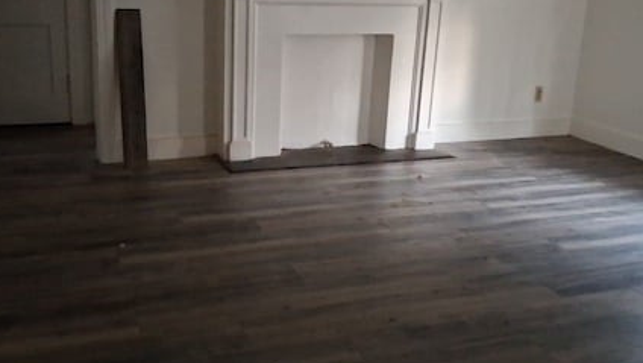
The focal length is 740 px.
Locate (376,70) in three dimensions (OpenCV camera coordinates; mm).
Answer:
(401, -806, 5370)

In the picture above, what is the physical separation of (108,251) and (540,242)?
2.10 m

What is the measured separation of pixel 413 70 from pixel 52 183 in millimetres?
2607

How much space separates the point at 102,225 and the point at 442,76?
9.79ft

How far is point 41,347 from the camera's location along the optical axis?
8.22 feet

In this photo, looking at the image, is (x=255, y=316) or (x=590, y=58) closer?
(x=255, y=316)

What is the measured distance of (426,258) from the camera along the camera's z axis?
346 centimetres

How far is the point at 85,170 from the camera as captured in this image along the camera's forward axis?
15.0ft

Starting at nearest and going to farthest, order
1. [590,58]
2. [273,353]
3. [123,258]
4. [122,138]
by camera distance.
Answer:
[273,353], [123,258], [122,138], [590,58]

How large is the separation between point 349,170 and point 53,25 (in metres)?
2.65

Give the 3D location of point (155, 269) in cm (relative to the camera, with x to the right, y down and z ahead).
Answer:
(-72, 38, 319)

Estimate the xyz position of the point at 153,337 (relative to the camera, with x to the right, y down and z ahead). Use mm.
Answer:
(-594, 553, 2615)

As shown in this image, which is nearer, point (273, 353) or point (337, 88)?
point (273, 353)

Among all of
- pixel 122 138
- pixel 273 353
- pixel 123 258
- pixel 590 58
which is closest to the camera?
pixel 273 353

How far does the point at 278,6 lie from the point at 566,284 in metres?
2.56

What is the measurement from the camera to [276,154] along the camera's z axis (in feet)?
16.6

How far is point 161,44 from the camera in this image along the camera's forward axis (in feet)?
15.5

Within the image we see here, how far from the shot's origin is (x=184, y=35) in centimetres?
478

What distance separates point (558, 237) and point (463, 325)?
48.0 inches

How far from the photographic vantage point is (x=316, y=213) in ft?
13.1

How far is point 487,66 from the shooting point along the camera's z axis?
18.8 feet

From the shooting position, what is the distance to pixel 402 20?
5173 mm
